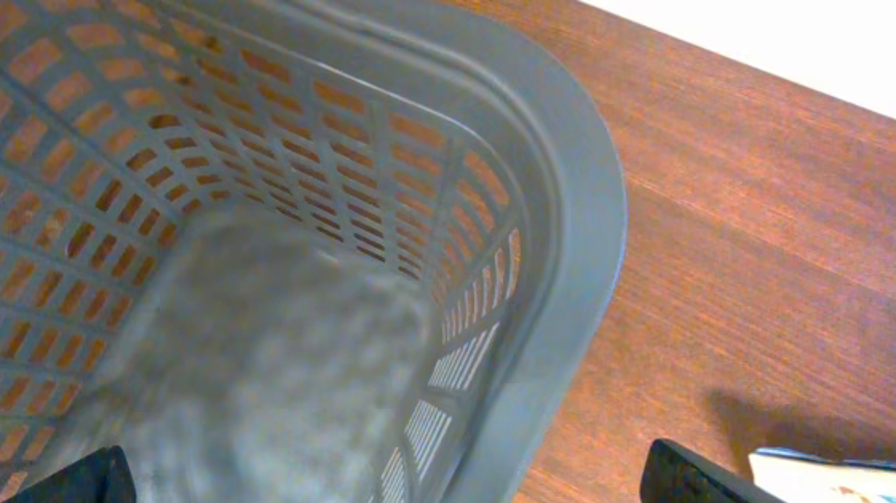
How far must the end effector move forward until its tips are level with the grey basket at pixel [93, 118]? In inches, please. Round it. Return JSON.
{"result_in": 10}

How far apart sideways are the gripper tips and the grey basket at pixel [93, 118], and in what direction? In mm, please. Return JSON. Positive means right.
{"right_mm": -179}

